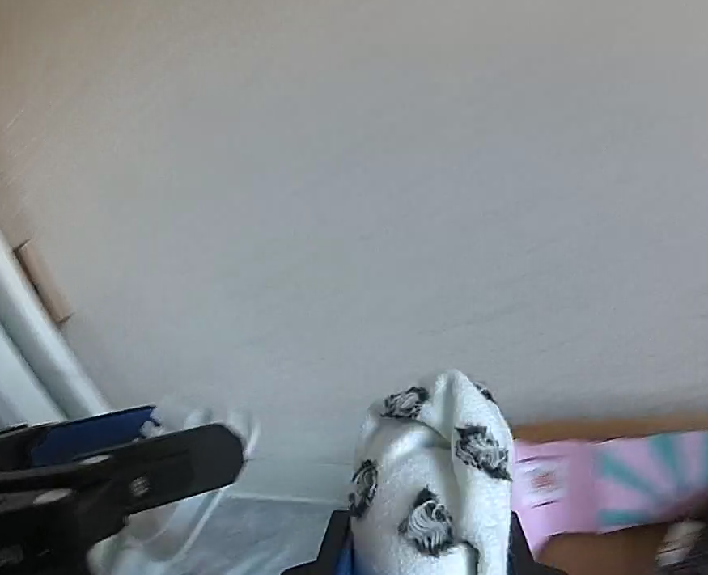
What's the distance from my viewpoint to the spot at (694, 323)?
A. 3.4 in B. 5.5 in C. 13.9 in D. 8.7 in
D
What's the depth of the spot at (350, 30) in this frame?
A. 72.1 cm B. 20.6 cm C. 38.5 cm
B
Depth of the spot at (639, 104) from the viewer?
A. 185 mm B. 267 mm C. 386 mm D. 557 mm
A
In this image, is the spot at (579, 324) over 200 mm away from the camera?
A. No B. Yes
B
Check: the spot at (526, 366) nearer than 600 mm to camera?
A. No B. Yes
B
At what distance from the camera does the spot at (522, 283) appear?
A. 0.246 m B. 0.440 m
A
